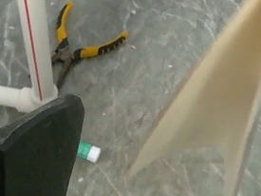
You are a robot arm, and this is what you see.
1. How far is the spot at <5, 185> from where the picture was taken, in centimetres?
The camera is 10.1 cm from the spot at <5, 185>.
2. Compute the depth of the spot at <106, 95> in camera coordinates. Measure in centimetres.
The spot at <106, 95> sits about 62.4 cm away.
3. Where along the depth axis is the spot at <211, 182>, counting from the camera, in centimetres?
I'd estimate 57.3 cm.
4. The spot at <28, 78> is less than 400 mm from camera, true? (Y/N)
N
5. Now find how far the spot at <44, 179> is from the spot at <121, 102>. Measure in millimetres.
498 mm or so.
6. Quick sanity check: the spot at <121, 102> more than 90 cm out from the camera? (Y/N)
N
